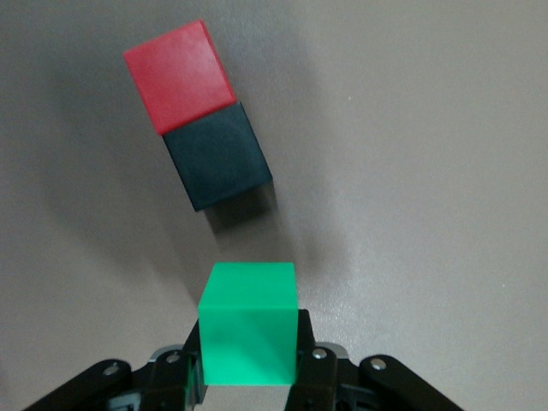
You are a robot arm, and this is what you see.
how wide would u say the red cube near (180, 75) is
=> 0.032 metres.
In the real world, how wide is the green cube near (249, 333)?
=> 0.033 metres.
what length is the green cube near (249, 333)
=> 0.047 metres.
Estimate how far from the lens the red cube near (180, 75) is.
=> 0.119 metres.
